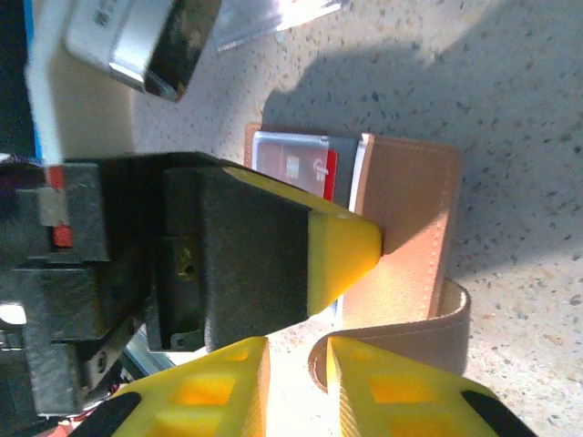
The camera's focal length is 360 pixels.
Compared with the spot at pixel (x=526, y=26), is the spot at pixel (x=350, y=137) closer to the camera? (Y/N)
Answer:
N
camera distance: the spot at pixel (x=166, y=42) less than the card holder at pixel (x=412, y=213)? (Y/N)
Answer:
Y
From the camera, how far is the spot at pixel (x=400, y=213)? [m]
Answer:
~0.138 m
